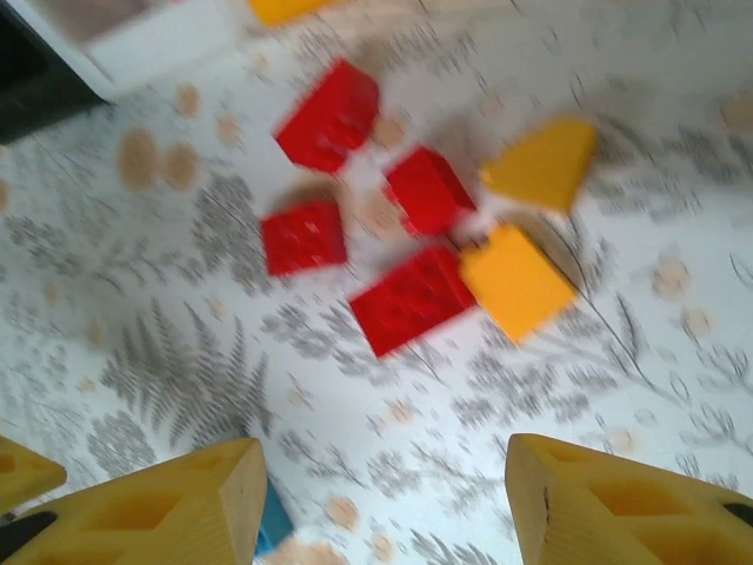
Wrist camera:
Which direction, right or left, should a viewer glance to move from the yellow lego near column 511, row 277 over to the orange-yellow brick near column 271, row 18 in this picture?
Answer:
left
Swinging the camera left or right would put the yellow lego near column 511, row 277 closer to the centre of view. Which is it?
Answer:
right
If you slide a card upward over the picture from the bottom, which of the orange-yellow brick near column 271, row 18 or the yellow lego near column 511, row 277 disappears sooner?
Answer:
the yellow lego
